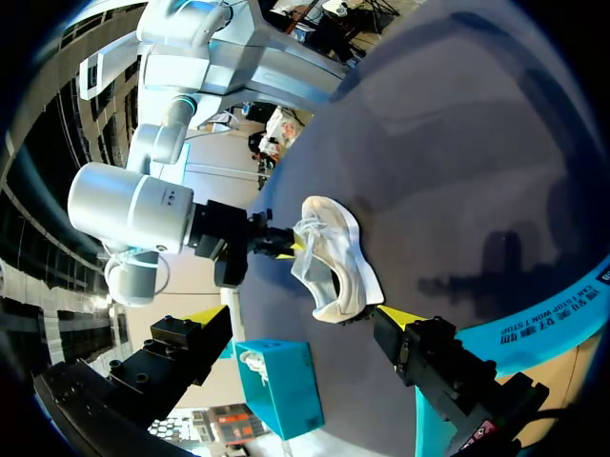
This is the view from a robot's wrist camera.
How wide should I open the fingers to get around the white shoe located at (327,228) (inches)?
roughly 5.5 inches

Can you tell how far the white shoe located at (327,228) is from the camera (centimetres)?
roughly 38.0 centimetres

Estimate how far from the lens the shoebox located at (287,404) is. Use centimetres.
roughly 39.1 centimetres

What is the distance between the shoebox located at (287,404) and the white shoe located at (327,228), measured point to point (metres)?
roughly 0.471 metres

